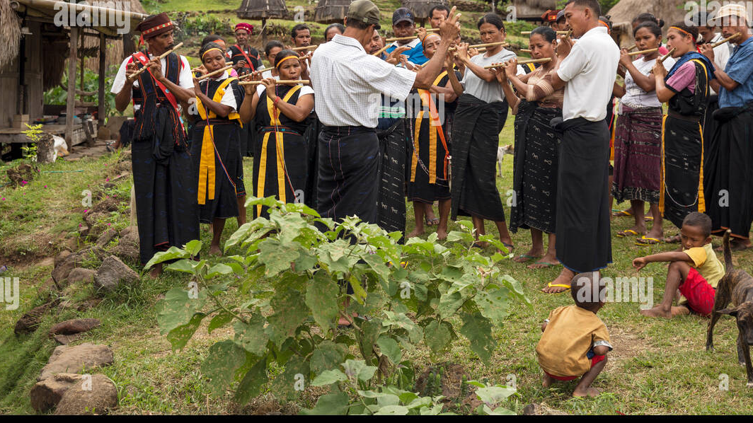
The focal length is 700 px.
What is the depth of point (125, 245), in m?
6.141
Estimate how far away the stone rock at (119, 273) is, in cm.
534.4
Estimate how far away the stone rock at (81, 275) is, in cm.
564.5
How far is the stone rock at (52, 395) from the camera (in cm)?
366.4
